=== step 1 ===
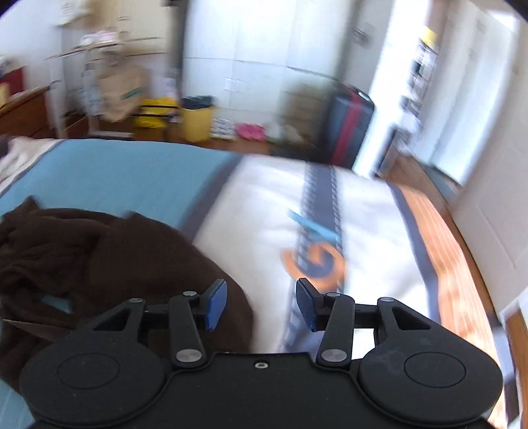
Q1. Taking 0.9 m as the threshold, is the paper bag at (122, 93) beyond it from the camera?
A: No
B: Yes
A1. B

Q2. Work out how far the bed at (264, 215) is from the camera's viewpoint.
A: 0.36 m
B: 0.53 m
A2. A

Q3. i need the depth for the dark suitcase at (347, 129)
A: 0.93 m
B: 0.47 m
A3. A

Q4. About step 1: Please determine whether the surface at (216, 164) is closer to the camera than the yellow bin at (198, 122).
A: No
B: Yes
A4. B

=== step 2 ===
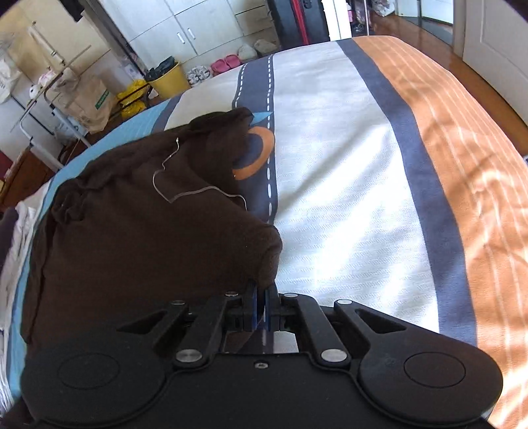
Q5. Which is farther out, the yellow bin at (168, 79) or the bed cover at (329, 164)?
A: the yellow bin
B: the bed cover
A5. A

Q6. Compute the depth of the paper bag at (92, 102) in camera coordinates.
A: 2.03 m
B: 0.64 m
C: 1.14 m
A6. C

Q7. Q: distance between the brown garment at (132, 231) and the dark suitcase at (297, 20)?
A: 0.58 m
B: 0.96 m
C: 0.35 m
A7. B

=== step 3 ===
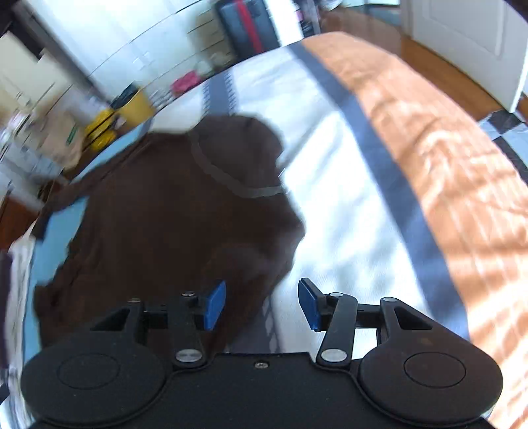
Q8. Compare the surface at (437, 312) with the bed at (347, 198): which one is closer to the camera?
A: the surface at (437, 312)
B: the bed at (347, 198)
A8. A

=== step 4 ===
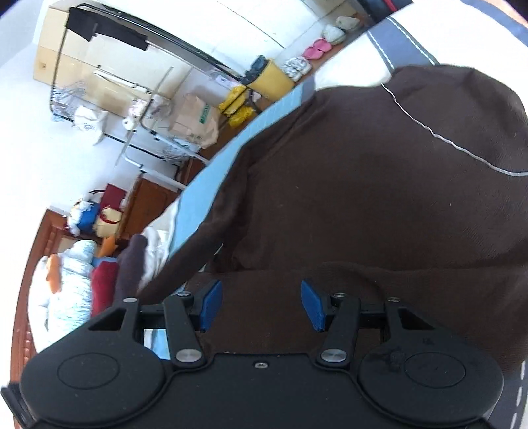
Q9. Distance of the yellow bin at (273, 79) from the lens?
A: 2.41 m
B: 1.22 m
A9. B

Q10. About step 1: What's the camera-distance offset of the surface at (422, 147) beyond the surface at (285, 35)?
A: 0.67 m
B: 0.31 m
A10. A

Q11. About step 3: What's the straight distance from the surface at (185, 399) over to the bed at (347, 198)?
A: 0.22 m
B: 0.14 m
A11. A

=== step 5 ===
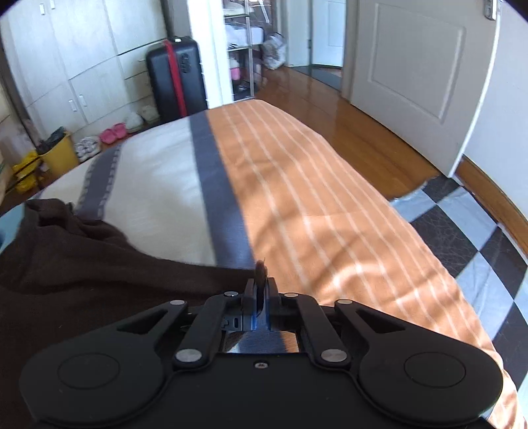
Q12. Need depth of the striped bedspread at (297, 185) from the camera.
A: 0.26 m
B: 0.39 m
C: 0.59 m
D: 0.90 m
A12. A

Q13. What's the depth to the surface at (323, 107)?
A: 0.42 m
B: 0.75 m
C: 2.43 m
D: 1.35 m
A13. D

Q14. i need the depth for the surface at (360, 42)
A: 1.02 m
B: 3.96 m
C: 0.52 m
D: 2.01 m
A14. A

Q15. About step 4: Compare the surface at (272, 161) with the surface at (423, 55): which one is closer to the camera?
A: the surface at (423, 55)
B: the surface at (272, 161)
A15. A

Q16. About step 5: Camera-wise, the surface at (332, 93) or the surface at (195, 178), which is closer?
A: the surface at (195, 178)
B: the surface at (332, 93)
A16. A

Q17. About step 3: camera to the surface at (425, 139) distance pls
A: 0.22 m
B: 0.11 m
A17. A

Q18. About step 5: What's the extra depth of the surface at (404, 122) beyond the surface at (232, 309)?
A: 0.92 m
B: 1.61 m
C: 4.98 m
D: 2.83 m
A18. A

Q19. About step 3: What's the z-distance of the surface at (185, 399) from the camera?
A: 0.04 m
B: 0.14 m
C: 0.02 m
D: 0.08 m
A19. A

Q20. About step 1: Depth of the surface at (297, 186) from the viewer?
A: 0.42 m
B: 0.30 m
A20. A

